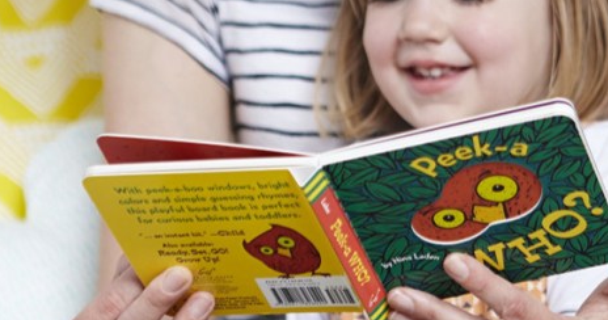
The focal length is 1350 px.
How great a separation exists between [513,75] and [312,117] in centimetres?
28

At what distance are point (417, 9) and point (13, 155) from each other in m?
0.60

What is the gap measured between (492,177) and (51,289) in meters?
0.71

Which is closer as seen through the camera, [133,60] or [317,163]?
[317,163]

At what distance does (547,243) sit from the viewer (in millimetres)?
965

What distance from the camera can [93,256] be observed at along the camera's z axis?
60.5 inches

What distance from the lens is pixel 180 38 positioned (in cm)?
150

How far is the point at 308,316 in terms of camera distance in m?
1.38

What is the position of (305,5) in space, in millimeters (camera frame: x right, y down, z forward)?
(3, -172, 1511)

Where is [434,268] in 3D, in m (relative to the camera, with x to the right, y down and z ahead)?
(0.10, 0.08, 0.99)

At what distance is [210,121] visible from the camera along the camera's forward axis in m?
1.52

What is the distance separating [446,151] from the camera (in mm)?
906

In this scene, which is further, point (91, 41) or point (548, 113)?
point (91, 41)

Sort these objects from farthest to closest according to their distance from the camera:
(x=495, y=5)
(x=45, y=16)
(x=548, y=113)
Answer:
(x=45, y=16)
(x=495, y=5)
(x=548, y=113)

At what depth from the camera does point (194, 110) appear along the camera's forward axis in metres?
1.50

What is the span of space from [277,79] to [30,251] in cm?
34

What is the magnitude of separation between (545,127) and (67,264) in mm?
776

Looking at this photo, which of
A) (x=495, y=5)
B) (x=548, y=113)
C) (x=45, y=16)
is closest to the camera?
(x=548, y=113)

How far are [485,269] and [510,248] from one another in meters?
0.05

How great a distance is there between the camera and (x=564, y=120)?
0.88 meters

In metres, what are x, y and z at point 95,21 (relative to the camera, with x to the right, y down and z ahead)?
(-0.26, -0.17, 1.73)

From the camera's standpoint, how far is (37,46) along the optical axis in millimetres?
1682

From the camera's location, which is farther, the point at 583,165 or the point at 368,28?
the point at 368,28
